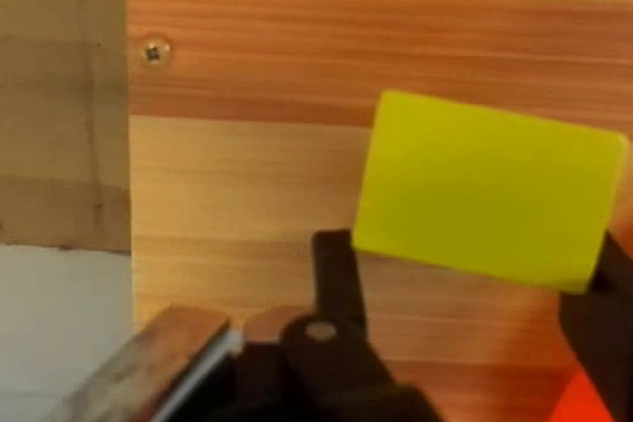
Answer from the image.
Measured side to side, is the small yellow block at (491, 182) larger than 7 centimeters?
no
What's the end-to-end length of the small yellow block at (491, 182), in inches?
It comes to about 1.7 inches.
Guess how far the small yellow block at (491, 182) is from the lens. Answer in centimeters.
15.2 centimeters or so.
